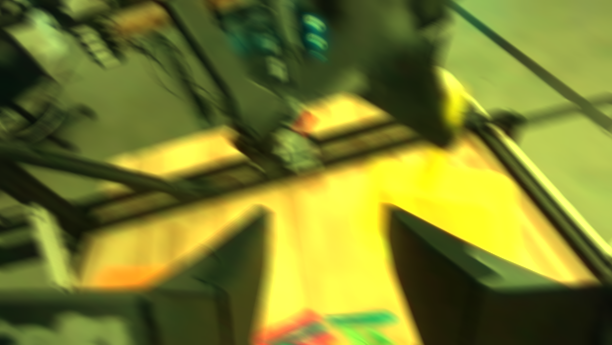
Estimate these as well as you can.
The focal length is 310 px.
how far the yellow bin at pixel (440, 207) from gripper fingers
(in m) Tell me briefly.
The fingertips are 0.410 m from the yellow bin at pixel (440, 207).
